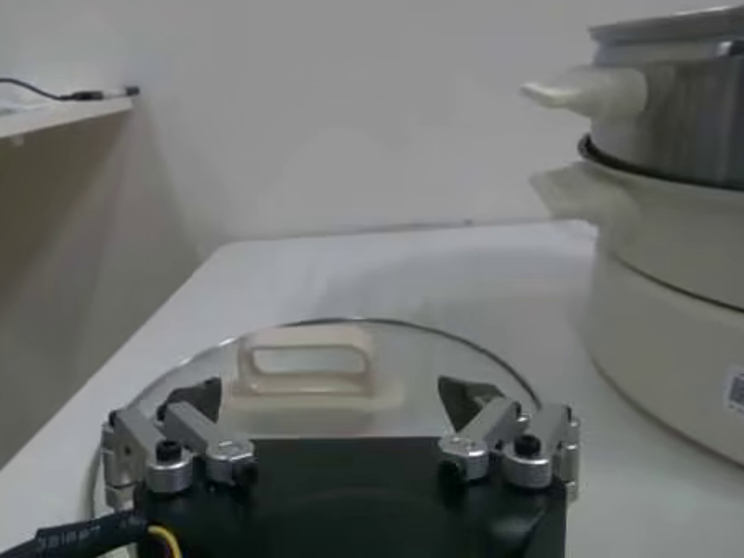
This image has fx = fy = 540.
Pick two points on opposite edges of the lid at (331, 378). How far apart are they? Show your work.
Physical span ≈ 26.9 cm
Edges: (162, 378), (520, 378)
Apparent span = 520 - 162 = 358 px
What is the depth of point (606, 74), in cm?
27.5
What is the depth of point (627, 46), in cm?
27.7
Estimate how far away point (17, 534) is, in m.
0.30
